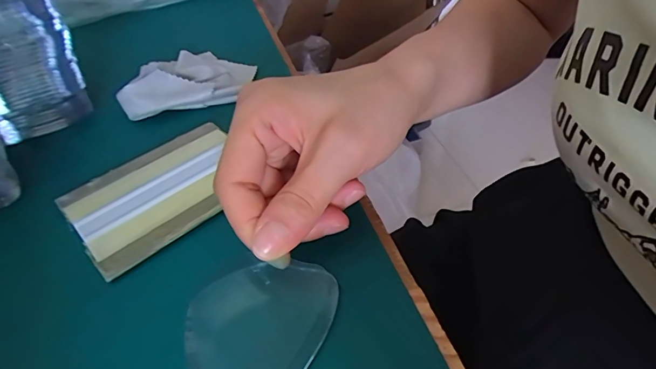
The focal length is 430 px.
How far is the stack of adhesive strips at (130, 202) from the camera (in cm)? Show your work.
Endpoints: (73, 228), (225, 135)
Real span ≈ 10.0 cm
Apparent span = √((225 - 73)² + (228 - 135)²) = 178 px
Distance from the camera = focal length · real span / apparent span = 430 · 10.0 / 178 = 24.2 cm
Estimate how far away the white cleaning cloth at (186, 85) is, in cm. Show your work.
Endpoints: (116, 93), (257, 66)
Real span ≈ 10.5 cm
Apparent span = √((257 - 116)² + (93 - 66)²) = 144 px
Distance from the camera = focal length · real span / apparent span = 430 · 10.5 / 144 = 31.4 cm
